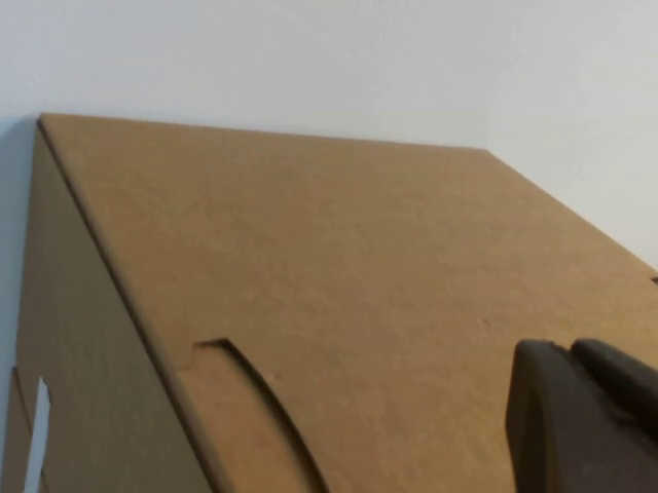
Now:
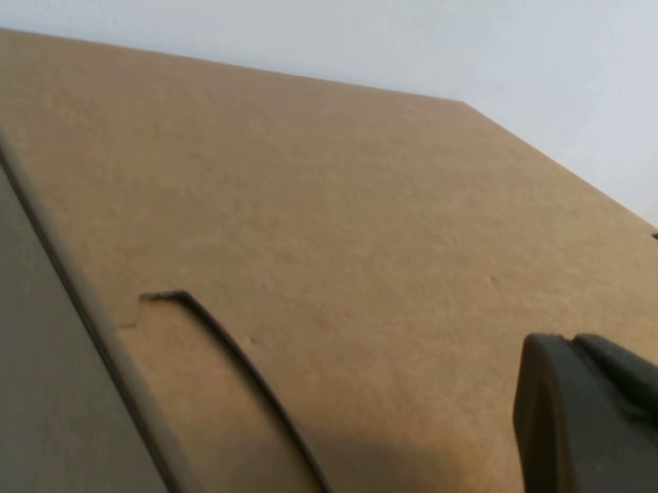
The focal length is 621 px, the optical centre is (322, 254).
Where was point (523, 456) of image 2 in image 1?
on the gripper
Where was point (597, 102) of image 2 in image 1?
[591, 198]
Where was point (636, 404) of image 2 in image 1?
on the gripper
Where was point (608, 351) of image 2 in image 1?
on the gripper
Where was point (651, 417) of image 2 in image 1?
on the gripper
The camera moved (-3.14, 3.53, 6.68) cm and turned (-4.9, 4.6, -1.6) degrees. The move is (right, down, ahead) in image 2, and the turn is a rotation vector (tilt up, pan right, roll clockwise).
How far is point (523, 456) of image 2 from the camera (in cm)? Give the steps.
Match in image 1: it moves with the camera, so can't triangulate
Depth by eye ~ 11.0 cm
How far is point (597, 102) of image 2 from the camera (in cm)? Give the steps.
Match in image 1: (591, 198)
Lens distortion: small
With the camera's turn undone = (591, 198) rotated by (4.9, -4.6, 1.6) degrees = (538, 153)
Parallax in x = 538 - 597 = -59 px
Pixels from centre = 538 - 322 = 216 px
Depth = (focal length * move right - pixels from centre * move ahead) / parallax = (621 * (-3.14) - 216 * 6.68) / (-59) = (-1949.94 - 1442.88) / (-59) = -3392.82 / (-59) = 57.5 cm
